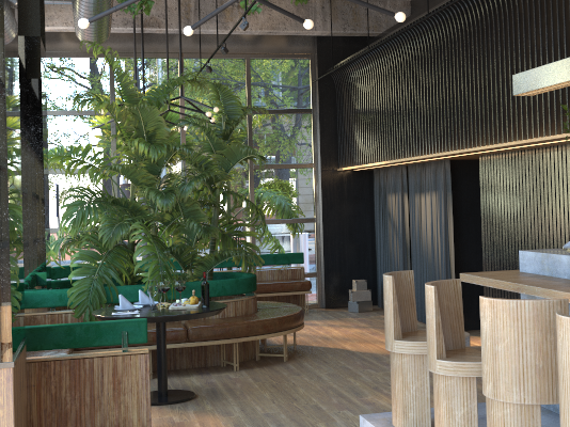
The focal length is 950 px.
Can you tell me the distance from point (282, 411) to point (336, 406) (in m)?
0.43

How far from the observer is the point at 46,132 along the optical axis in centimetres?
1001

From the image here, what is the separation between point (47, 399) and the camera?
6.41 metres

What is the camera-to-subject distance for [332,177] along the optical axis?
14.0 metres

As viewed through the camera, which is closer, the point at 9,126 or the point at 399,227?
the point at 9,126

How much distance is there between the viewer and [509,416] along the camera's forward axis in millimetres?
4410

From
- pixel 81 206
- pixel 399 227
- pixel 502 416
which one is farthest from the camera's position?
pixel 399 227

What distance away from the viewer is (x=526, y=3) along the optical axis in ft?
25.4

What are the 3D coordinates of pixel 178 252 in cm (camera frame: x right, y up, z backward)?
(-105, -39, -965)

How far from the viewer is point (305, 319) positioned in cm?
1286

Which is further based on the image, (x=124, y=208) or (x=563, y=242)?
(x=124, y=208)

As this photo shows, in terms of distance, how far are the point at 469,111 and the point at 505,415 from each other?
507cm

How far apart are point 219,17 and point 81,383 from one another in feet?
24.9

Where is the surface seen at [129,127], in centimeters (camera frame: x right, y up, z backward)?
(-161, 90, -1004)

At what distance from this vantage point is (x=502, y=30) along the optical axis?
826cm

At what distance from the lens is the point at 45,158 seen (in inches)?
380

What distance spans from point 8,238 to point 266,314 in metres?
4.57

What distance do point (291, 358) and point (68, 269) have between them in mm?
4439

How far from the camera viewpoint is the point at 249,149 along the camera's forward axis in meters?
9.81

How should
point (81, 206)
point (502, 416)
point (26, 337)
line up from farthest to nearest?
point (81, 206) → point (26, 337) → point (502, 416)

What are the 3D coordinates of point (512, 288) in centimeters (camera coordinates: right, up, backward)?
(143, -47, -587)

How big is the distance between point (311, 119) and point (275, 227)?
5.60 feet
